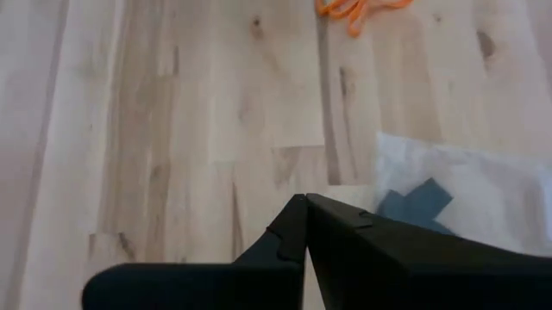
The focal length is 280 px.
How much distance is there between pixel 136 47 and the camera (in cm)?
23.9

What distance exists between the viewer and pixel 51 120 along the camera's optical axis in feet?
0.743

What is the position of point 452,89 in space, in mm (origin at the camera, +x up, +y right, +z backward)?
(53, 137, -218)

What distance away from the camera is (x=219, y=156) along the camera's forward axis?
0.702 feet

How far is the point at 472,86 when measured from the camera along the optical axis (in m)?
0.218

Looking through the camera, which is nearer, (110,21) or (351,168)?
(351,168)

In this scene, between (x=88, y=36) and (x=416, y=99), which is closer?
(x=416, y=99)

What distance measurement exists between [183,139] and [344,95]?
131 mm

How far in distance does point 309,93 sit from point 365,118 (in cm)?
4.8

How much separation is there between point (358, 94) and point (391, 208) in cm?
9.1

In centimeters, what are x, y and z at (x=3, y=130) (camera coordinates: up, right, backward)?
(2.2, -22.4, -22.6)

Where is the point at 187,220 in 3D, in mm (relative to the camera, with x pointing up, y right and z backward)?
(-47, -66, -204)

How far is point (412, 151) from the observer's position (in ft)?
0.683

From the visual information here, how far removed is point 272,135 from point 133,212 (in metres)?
0.119

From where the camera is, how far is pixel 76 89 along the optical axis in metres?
0.232

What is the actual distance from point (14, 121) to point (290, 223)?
26.9 cm

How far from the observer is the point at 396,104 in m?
0.217

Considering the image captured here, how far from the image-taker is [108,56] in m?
0.238

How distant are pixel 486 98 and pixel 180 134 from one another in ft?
0.787

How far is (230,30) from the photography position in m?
0.239

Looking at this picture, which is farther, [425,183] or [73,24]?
[73,24]
